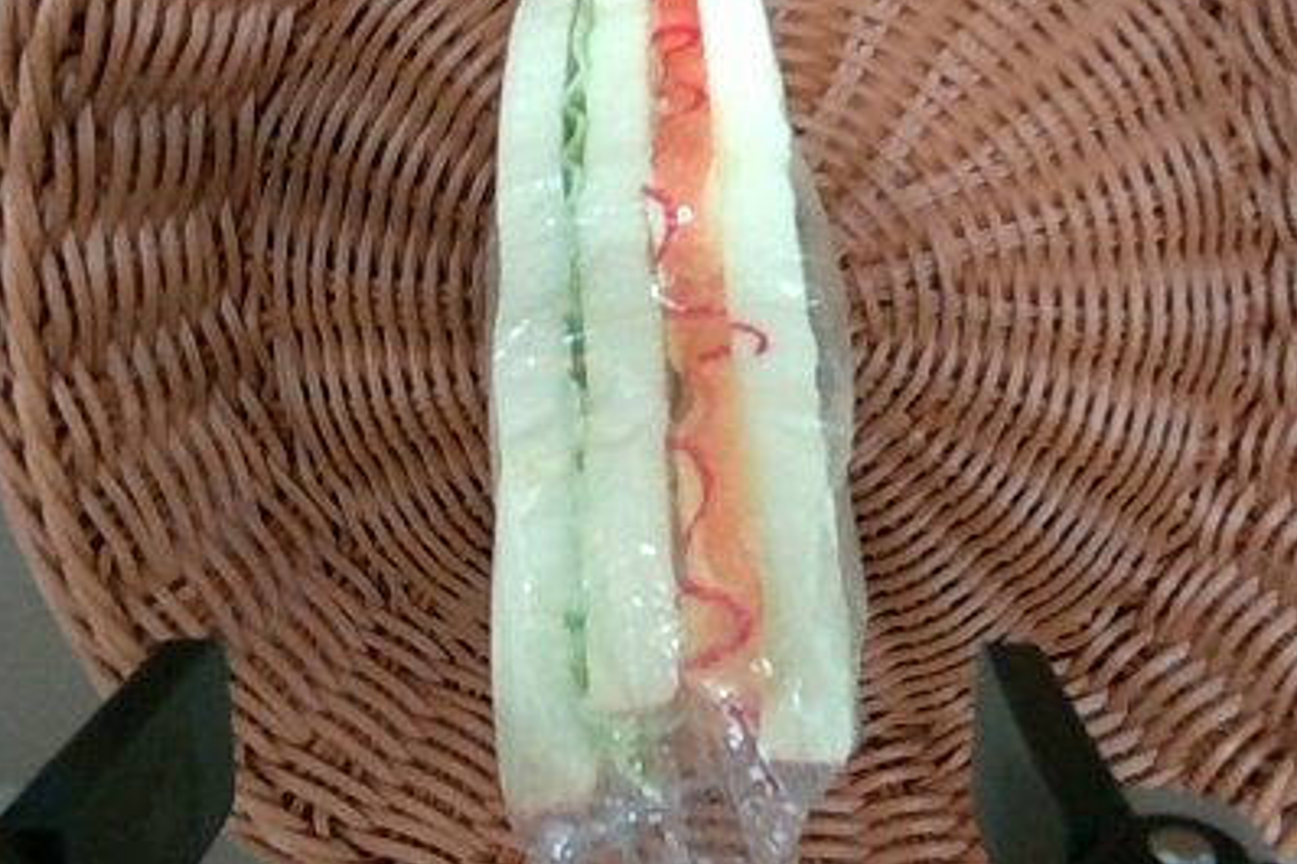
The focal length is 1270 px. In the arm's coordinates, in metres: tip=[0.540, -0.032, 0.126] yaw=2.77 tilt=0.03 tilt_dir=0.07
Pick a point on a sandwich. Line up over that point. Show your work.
Sandwich: at (656, 405)
Spot straight below the gripper: (614, 651)
Error right in the picture ≈ 0.005 m
Error up in the picture ≈ 0.026 m
Picture right, in the arm's axes = (cos(yaw), sin(yaw)) = (cos(2.77), sin(2.77)) = (-0.932, 0.363)
Picture up, in the arm's axes = (-sin(yaw), cos(yaw)) = (-0.363, -0.932)
Move = error right * picture right + error up * picture up = 0.005 * (-0.932, 0.363) + 0.026 * (-0.363, -0.932) = (-0.014, -0.022) m
Goal = tip + move = (0.540, -0.032) + (-0.014, -0.022) = (0.526, -0.054) m
Distance to move = sqrt((-0.014)^2 + (-0.022)^2) = 0.026 m
Lined up before the move (within 0.02 m)? 0.026 >= 0.02, so no
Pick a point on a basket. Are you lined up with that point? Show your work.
Basket: at (1220, 109)
Spot straight below the gripper: (614, 651)
Error right in the picture ≈ 0.116 m
Error up in the picture ≈ 0.063 m
Picture right, in the arm's axes = (cos(yaw), sin(yaw)) = (cos(2.77), sin(2.77)) = (-0.932, 0.363)
Picture up, in the arm's axes = (-sin(yaw), cos(yaw)) = (-0.363, -0.932)
Move = error right * picture right + error up * picture up = 0.116 * (-0.932, 0.363) + 0.063 * (-0.363, -0.932) = (-0.131, -0.017) m
Goal = tip + move = (0.540, -0.032) + (-0.131, -0.017) = (0.409, -0.049) m
Distance to move = sqrt((-0.131)^2 + (-0.017)^2) = 0.132 m
Lined up (within 0.02 m)? 0.132 >= 0.02, so no
